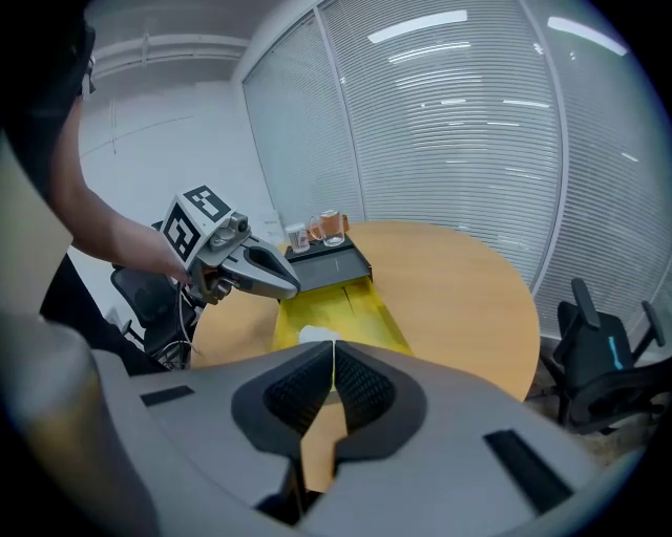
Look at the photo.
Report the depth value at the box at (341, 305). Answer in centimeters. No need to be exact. 34 cm
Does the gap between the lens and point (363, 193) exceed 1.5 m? No
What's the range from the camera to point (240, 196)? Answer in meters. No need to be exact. 1.49 m
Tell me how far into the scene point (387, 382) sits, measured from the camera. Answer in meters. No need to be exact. 0.06 m
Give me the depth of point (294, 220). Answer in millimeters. 1556 mm
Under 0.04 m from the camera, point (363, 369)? No
